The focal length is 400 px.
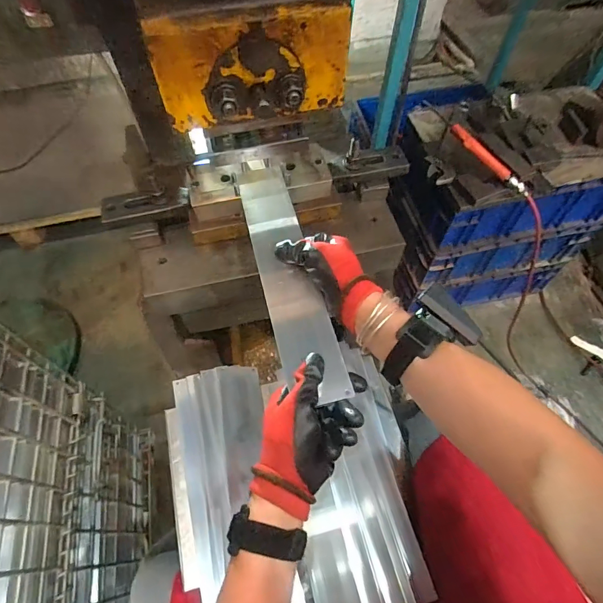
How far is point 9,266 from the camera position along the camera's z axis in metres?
1.343

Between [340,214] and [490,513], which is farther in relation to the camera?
[340,214]

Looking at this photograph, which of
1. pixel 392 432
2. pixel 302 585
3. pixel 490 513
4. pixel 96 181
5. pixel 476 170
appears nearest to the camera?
pixel 490 513

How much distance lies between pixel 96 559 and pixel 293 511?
1.672 feet

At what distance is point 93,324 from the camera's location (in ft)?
4.128

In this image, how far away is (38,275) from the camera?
4.526 ft

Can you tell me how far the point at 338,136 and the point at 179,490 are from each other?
589 mm

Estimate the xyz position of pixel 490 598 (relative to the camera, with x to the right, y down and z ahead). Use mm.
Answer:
(188, 296, 408)

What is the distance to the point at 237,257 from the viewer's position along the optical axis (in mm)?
554

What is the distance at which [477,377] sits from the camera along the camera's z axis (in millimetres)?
339

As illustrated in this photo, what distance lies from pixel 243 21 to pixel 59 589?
0.694 metres

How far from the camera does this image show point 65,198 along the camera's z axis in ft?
4.528

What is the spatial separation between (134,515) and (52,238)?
1.011m

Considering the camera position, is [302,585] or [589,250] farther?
[589,250]

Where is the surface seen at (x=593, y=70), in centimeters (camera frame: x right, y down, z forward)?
(79.5, -62.9, 110.4)

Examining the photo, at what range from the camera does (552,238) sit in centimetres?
106.9

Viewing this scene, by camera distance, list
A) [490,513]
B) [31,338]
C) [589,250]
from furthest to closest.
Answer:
[589,250], [31,338], [490,513]

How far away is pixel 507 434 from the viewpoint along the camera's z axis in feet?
1.046

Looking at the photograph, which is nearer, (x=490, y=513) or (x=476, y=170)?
(x=490, y=513)

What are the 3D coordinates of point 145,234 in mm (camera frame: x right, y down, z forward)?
(-211, -90, 541)

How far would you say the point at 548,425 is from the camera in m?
0.307

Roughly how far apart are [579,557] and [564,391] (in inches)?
41.23

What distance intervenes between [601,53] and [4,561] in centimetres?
160.1
